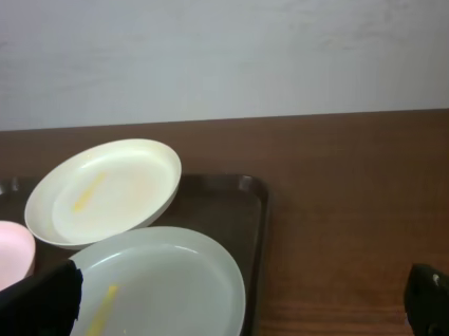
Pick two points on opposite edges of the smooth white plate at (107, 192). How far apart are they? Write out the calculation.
Actual span ≈ 18.3 cm
Edges: (25, 219), (180, 166)
Span in pixels = √((180 - 25)² + (219 - 166)²) = 164 px
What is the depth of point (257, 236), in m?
0.353
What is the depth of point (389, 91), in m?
0.577
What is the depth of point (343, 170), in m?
0.446
